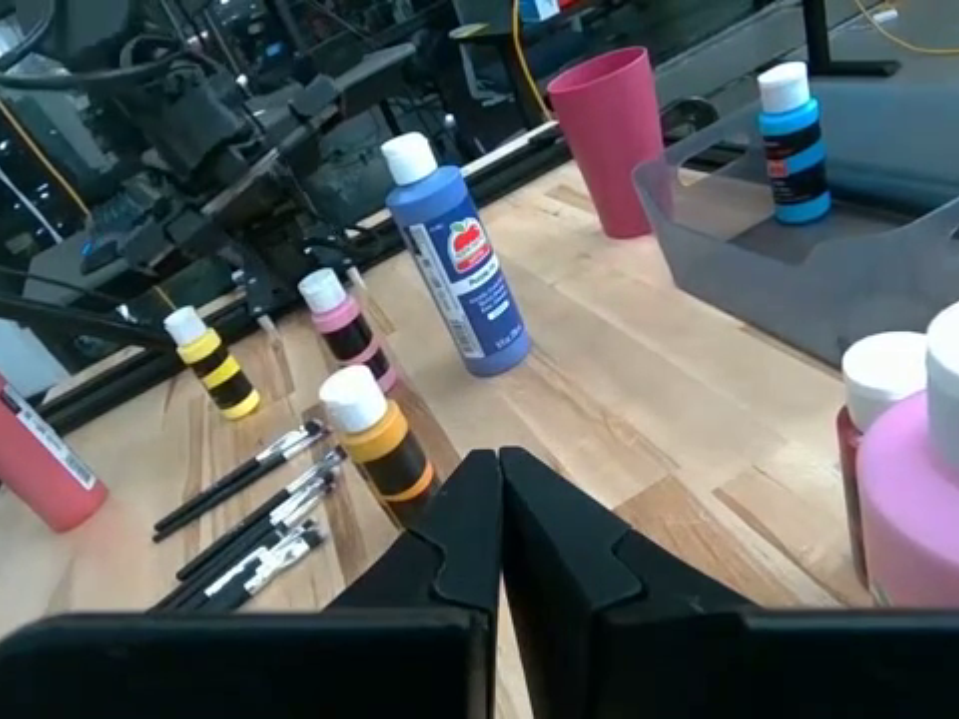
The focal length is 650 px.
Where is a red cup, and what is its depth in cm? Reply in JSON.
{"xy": [602, 90], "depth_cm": 46.0}
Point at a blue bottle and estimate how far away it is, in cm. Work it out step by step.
Location: (428, 200)
Endpoints: (400, 136), (504, 369)
Apparent span = √((504 - 400)² + (369 - 136)²) = 255 px
True span ≈ 16.5 cm
Depth = focal length × true span / apparent span = 650 × 16.5 / 255 = 42.1 cm
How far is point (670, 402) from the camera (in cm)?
35.8
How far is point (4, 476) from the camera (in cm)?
48.7
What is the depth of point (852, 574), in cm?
24.2
